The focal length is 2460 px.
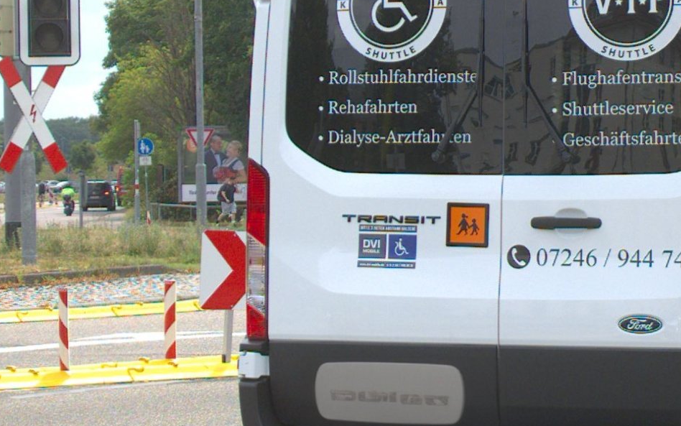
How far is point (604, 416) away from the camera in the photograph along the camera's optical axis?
7.88m

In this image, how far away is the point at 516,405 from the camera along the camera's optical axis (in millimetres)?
7995

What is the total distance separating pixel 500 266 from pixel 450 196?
0.29 metres

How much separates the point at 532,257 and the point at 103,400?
647 centimetres

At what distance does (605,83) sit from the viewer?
792 cm

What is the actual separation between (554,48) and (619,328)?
3.03 ft

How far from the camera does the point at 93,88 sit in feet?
85.7

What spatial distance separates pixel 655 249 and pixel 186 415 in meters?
5.74

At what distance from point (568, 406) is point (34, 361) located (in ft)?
28.9

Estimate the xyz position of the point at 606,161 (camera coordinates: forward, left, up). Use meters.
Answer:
(7.96, -0.86, 0.16)

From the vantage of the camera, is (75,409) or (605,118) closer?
(605,118)

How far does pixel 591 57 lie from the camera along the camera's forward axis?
26.2 feet

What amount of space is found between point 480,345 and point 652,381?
573 mm

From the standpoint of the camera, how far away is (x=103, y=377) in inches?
595

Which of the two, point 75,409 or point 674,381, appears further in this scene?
point 75,409

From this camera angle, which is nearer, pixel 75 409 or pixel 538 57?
pixel 538 57

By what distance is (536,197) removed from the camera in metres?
7.99

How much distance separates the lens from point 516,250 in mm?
8034

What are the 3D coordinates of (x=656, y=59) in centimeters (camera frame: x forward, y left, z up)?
(795, -102, 49)

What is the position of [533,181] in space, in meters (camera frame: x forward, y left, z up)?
(8.04, -0.63, 0.10)

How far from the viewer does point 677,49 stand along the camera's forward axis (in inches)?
311
